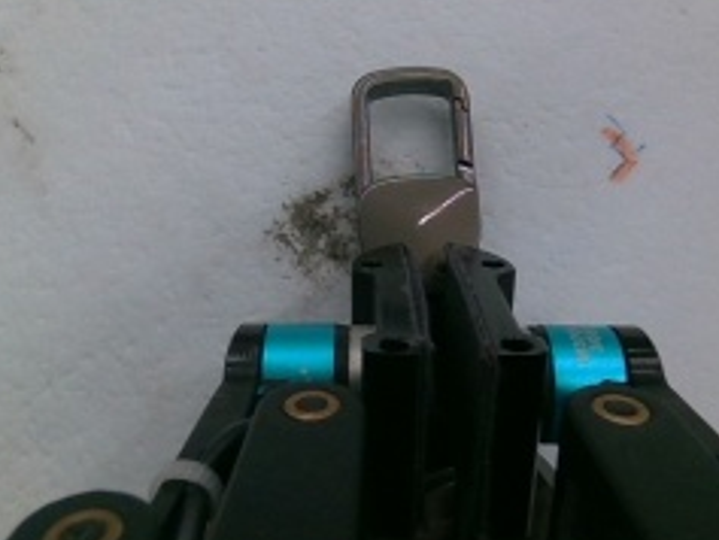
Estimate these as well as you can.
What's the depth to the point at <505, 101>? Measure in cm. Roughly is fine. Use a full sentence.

The point at <505, 101> lies at roughly 13 cm from the camera.

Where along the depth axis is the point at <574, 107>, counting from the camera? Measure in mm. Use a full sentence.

The point at <574, 107> lies at roughly 125 mm from the camera.

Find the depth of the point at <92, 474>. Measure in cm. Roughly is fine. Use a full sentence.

The point at <92, 474> is at a depth of 11 cm.

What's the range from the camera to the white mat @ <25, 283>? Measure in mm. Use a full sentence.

The white mat @ <25, 283> is at a depth of 118 mm.

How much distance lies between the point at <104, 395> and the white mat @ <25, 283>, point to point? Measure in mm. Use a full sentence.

The direct distance between the point at <104, 395> and the white mat @ <25, 283> works out to 26 mm.

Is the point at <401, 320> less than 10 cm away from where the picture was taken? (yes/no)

yes

